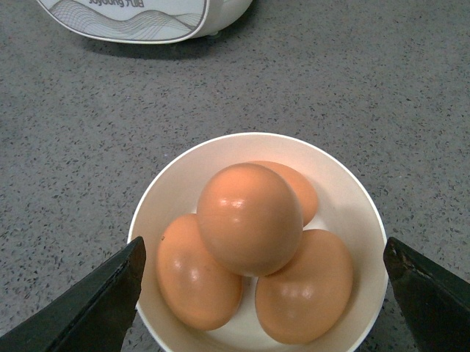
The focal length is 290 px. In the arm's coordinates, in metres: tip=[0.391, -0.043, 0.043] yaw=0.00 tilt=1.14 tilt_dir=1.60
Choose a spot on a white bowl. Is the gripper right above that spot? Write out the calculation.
White bowl: pixel (348, 213)
Where the gripper would land: (258, 253)
Gap right in the image: about 0.047 m
Gap up in the image: about 0.031 m
Image right, in the arm's axes = (cos(yaw), sin(yaw)) = (cos(0.00), sin(0.00)) = (1.000, 0.000)
Image up, in the arm's axes = (-sin(yaw), cos(yaw)) = (0.000, 1.000)
Move = gap right * image right + gap up * image up = 0.047 * (1.000, 0.000) + 0.031 * (0.000, 1.000) = (0.047, 0.031) m
Goal = tip + move = (0.391, -0.043) + (0.047, 0.031) = (0.438, -0.012) m
Distance to move = sqrt(0.047^2 + 0.031^2) = 0.056 m
Lined up (within 0.02 m)? 0.056 >= 0.02, so no
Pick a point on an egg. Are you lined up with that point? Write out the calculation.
Egg: pixel (301, 300)
Where the gripper would land: (258, 253)
Gap right in the image: about 0.018 m
Gap up in the image: about -0.010 m
Image right, in the arm's axes = (cos(yaw), sin(yaw)) = (cos(0.00), sin(0.00)) = (1.000, 0.000)
Image up, in the arm's axes = (-sin(yaw), cos(yaw)) = (0.000, 1.000)
Move = gap right * image right + gap up * image up = 0.018 * (1.000, 0.000) + (-0.010) * (0.000, 1.000) = (0.018, -0.010) m
Goal = tip + move = (0.391, -0.043) + (0.018, -0.010) = (0.409, -0.053) m
Distance to move = sqrt(0.018^2 + (-0.010)^2) = 0.021 m
Lined up (within 0.02 m)? 0.021 >= 0.02, so no
